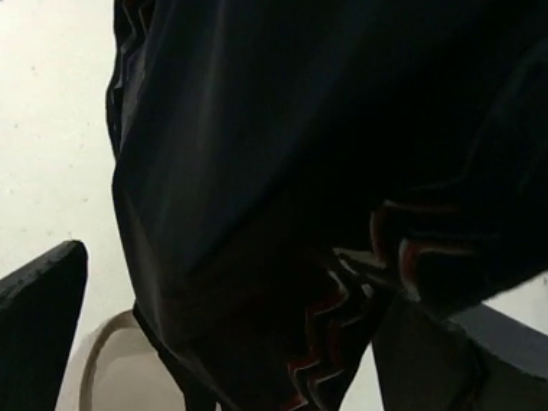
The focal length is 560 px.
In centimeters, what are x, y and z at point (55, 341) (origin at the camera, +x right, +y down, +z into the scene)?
(-4.8, 3.0, 12.5)

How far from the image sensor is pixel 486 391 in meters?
0.08

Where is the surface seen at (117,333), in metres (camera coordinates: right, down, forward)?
(-0.090, 0.073, 0.328)

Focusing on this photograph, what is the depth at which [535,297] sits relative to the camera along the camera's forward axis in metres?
0.55

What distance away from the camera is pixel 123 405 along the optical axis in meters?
0.33

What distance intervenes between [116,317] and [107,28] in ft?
1.43

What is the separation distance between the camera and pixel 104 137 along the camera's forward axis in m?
0.55

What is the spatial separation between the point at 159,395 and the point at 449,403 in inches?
11.44

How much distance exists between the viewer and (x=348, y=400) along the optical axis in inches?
17.58

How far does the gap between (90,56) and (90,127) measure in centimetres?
10.9

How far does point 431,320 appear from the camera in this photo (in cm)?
9.7

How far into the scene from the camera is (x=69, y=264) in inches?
5.20

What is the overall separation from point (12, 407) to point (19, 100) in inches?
20.30

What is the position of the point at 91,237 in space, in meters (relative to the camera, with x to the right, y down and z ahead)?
(-0.156, 0.027, 0.480)

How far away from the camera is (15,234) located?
464 mm

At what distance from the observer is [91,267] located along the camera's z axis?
46.3 cm
